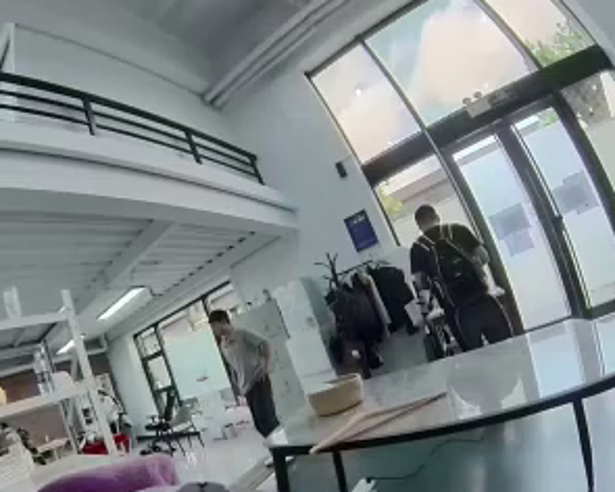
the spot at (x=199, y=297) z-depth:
16.8 ft
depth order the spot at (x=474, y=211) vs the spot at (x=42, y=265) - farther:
the spot at (x=474, y=211)
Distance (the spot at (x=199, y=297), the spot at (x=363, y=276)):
9.4 ft
